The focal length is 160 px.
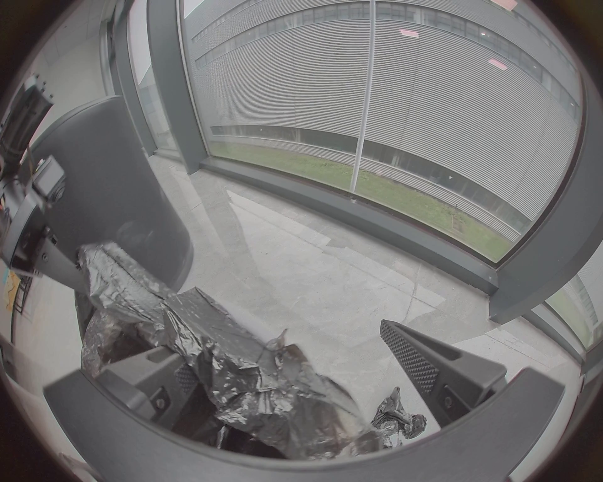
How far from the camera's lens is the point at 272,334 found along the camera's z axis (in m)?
0.306

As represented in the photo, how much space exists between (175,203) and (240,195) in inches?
12.79

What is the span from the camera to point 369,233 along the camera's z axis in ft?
1.471

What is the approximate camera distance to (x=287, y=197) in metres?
0.556

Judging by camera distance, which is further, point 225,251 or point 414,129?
point 225,251

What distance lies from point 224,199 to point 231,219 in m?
0.138

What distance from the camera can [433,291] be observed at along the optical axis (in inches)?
13.63

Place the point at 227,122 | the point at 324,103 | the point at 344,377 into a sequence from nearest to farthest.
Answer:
the point at 344,377 < the point at 324,103 < the point at 227,122

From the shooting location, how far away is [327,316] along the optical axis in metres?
0.327

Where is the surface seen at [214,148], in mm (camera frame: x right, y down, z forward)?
(-471, -503, 738)

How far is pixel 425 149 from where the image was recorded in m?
0.280

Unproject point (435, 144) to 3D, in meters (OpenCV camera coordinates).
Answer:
(0.291, -0.213, 0.257)

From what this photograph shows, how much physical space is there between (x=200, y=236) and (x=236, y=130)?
465 millimetres

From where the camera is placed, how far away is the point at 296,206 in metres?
0.546

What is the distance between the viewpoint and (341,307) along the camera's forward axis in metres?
0.338

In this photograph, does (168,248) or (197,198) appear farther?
(197,198)

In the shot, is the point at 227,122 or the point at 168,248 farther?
the point at 227,122

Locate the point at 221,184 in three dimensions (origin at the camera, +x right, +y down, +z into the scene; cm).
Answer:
(-36.6, -25.9, 67.1)

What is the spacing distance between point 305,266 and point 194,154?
89.9 centimetres

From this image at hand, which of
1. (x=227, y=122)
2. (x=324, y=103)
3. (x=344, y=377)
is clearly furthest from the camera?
(x=227, y=122)

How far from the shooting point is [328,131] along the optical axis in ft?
1.289

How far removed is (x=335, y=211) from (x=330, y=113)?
0.274 meters

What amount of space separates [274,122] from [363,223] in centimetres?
43.3
